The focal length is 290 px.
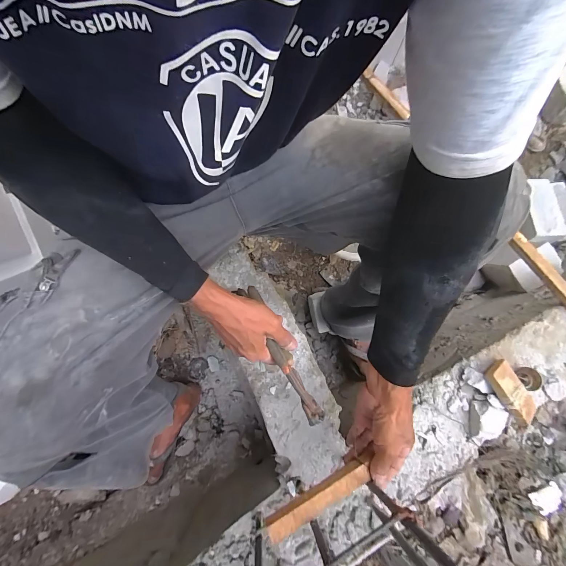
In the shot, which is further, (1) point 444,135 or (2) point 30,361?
(2) point 30,361

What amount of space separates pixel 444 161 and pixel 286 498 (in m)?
0.525

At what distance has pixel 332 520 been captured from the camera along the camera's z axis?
0.468m

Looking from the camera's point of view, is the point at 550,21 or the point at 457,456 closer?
the point at 550,21

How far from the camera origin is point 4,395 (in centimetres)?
29.9

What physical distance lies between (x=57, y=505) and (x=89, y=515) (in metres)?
0.082

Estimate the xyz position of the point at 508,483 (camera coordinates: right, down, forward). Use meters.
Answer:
(0.501, 0.447, 0.637)

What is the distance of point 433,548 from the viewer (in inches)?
9.86

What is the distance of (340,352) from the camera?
0.834 m

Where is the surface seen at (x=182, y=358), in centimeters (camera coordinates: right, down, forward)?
(-28.8, 21.8, 82.4)

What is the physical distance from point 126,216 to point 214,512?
57.8 centimetres

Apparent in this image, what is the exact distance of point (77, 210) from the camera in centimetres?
29.2

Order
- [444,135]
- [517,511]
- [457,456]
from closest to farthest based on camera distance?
[444,135]
[457,456]
[517,511]

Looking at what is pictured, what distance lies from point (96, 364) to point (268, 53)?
1.182 ft

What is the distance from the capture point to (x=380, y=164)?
34.4 cm

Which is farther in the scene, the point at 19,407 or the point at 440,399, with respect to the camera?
the point at 440,399

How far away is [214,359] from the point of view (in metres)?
0.802

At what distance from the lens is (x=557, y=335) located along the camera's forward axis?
1.888 ft

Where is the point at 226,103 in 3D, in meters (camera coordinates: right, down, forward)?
(-0.045, -0.145, 0.231)

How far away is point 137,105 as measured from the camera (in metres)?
0.222

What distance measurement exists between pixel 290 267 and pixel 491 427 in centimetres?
60.5

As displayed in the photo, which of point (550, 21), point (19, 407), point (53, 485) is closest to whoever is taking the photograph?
point (550, 21)

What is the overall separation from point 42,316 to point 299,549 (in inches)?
19.99
